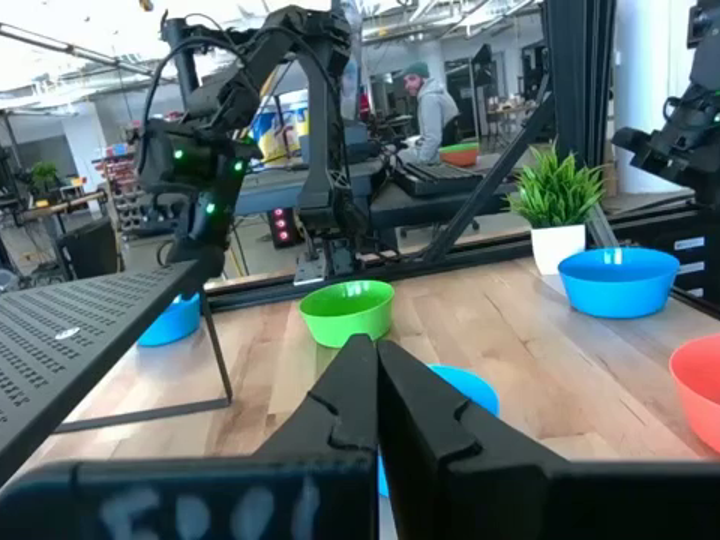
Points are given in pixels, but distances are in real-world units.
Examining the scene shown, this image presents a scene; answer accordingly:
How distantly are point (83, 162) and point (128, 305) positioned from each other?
4.619 meters

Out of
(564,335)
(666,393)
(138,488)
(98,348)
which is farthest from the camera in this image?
(564,335)

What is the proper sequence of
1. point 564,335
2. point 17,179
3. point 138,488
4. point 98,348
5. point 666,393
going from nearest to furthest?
1. point 138,488
2. point 98,348
3. point 666,393
4. point 564,335
5. point 17,179

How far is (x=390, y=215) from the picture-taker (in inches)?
51.34

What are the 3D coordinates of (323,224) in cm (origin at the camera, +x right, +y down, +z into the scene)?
(-5.9, -7.2, 76.3)

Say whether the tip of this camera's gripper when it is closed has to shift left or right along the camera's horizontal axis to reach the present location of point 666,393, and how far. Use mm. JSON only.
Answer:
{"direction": "right", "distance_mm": 291}

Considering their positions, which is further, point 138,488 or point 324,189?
point 324,189

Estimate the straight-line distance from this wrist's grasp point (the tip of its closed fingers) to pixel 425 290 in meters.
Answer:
0.725

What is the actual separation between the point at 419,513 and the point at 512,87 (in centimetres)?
443.4

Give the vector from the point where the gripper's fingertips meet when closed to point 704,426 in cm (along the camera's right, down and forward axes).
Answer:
(26.9, 10.5, 28.6)

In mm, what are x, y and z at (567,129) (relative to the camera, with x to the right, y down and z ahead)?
(363, -246, 868)

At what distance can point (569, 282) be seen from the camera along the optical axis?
66.8cm

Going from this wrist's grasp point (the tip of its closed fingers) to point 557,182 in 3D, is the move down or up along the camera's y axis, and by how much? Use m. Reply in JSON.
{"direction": "up", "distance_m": 0.156}

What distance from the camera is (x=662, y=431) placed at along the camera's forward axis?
429 millimetres

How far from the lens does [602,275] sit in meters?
0.727

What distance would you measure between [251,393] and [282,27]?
0.497 meters

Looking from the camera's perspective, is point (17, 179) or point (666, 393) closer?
point (666, 393)

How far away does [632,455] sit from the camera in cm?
40.8

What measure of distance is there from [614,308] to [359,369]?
0.642 m

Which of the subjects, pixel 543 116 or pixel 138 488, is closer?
pixel 138 488

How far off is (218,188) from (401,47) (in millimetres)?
3909

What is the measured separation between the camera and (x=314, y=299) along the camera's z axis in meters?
0.712

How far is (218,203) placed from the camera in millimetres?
567

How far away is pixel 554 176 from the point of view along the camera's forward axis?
0.764 meters

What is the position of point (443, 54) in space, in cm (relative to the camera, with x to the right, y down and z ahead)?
(68.2, -177.6, 404.5)

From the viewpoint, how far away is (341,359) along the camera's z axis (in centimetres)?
9.1

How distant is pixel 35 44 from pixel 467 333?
491.2cm
